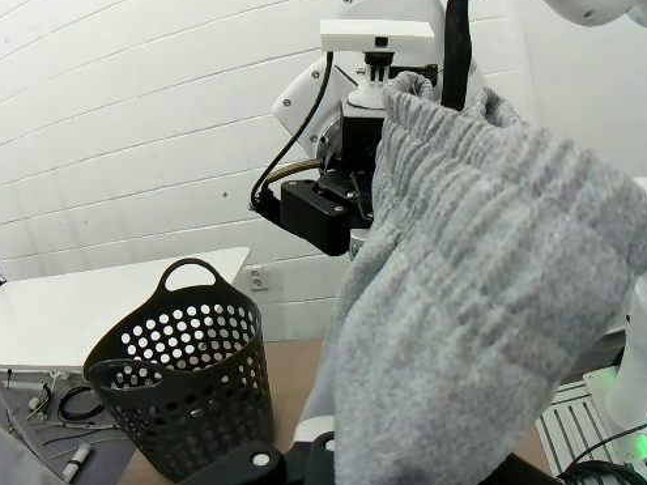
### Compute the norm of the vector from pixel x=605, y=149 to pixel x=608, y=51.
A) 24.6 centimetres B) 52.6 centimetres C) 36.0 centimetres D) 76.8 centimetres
C

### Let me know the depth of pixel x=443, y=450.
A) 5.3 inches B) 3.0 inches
B

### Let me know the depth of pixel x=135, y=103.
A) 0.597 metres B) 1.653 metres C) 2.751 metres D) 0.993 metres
B

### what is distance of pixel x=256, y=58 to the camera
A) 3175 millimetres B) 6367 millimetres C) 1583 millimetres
C

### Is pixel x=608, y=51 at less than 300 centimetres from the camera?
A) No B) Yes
B

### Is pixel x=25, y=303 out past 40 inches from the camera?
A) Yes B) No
A

